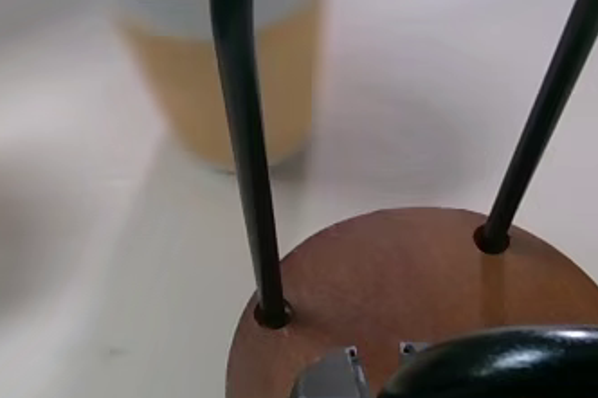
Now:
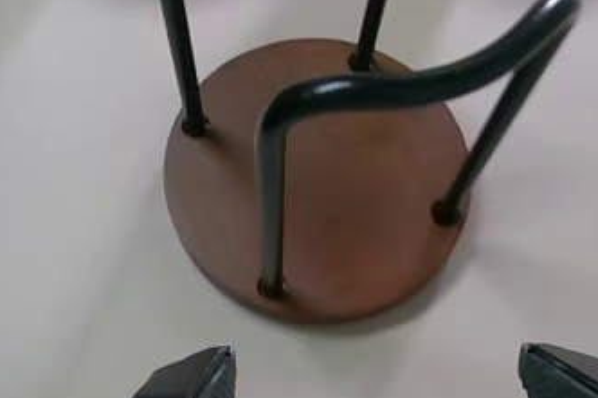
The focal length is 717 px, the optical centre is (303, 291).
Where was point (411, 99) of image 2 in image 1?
moved
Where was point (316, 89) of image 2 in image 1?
moved
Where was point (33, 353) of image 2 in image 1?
out of view
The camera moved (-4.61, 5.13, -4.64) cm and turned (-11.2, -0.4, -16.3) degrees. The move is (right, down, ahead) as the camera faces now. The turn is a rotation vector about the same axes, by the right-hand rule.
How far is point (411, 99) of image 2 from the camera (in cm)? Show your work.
Match in image 1: it moved, so can't triangulate
Depth by eye ≈ 12.4 cm
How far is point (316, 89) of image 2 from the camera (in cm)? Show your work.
Match in image 1: it moved, so can't triangulate
Depth by eye ≈ 12.7 cm
